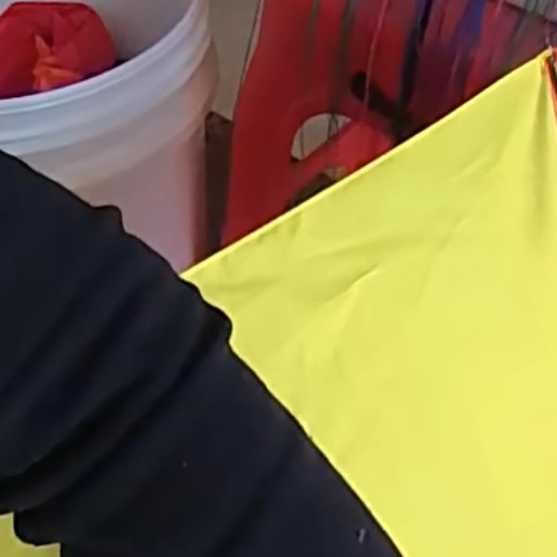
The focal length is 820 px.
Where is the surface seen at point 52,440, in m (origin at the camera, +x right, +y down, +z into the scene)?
(-0.050, 0.035, 0.190)

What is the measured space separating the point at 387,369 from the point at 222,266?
0.231 ft

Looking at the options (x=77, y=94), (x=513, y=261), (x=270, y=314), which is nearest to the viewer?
(x=270, y=314)

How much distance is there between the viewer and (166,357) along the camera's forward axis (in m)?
0.195

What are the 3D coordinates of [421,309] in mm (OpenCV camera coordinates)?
(52, 10, 302)

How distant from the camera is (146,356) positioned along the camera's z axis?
0.638ft

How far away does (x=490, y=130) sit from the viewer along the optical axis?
0.307m

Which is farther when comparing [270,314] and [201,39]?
[201,39]

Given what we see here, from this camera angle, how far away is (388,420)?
0.984 feet

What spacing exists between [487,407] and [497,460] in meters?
0.019

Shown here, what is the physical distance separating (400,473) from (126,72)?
0.364 metres

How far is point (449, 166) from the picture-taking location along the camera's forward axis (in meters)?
0.304

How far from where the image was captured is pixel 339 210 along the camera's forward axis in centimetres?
29.0

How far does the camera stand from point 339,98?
54.0 cm

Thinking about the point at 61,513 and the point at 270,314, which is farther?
the point at 270,314

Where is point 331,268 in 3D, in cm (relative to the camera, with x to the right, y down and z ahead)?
(1.9, -0.4, 29.1)

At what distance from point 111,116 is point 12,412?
0.429 meters

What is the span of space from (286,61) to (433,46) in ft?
0.431

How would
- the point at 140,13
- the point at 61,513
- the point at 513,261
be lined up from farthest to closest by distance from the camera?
the point at 140,13 → the point at 513,261 → the point at 61,513

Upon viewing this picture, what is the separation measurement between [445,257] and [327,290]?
0.049m

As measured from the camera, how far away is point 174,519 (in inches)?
7.46

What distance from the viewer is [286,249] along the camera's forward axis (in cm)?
28.5
